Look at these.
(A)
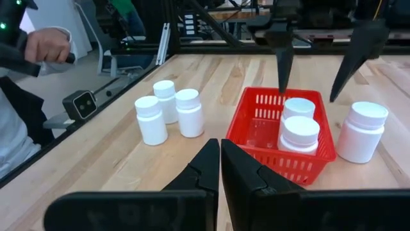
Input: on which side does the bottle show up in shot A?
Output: Right.
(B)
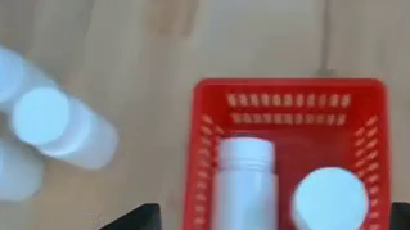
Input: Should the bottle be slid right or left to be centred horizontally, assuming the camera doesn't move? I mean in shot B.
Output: Right.
